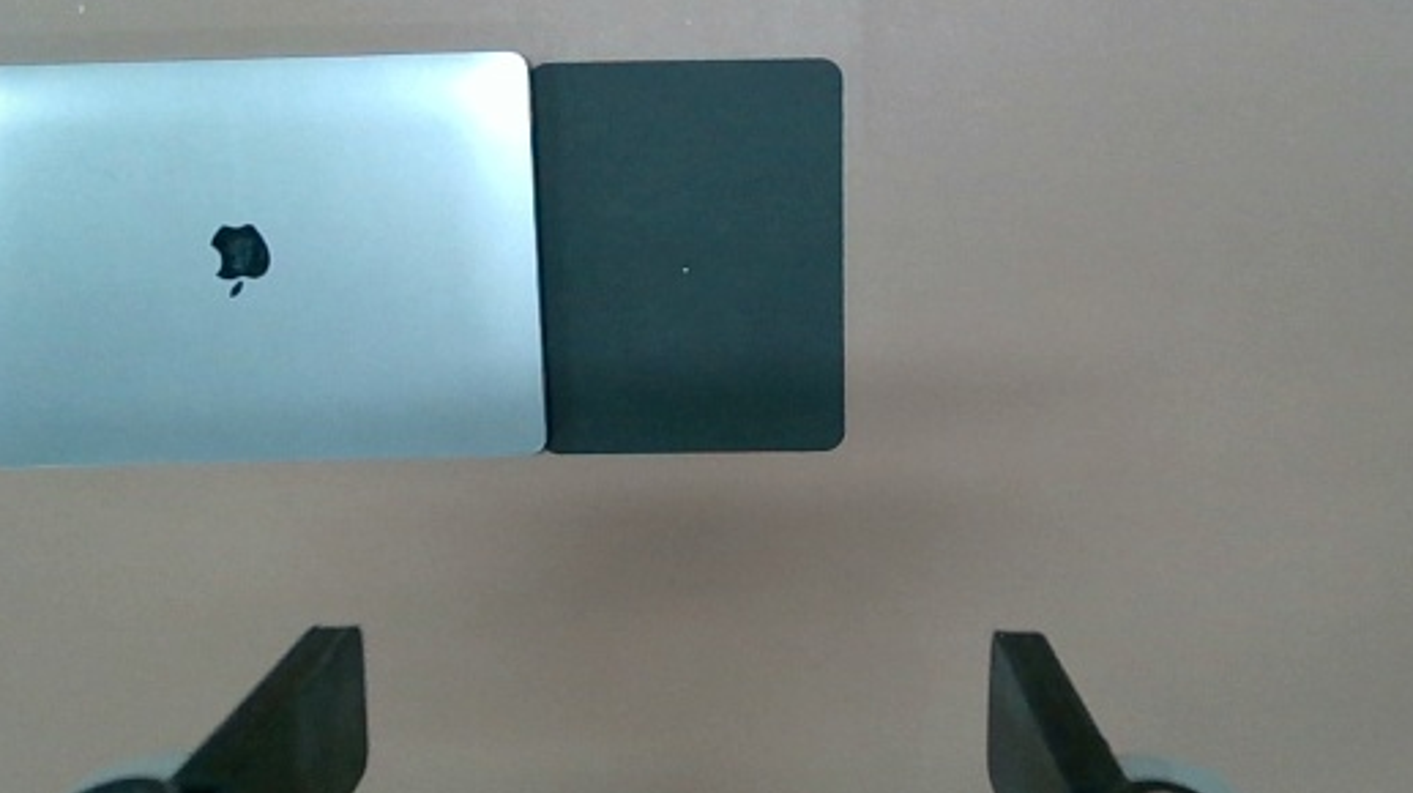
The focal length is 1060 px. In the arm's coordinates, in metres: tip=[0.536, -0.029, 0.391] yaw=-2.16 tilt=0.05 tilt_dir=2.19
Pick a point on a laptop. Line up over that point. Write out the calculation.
Laptop: at (241, 255)
Going straight down, the gripper lands at: (739, 277)
Error right in the picture ≈ -0.249 m
Error up in the picture ≈ 0.019 m
Picture right, in the arm's axes = (cos(yaw), sin(yaw)) = (cos(-2.16), sin(-2.16)) = (-0.556, -0.831)
Picture up, in the arm's axes = (-sin(yaw), cos(yaw)) = (0.831, -0.556)
Move = error right × picture right + error up × picture up = -0.249 × (-0.556, -0.831) + 0.019 × (0.831, -0.556) = (0.154, 0.196) m
Target = tip + move = (0.536, -0.029) + (0.154, 0.196) = (0.690, 0.167) m
Distance to move = √(0.154² + 0.196²) = 0.249 m
Already lined up (within 0.02 m)? 0.249 ≥ 0.02, so no
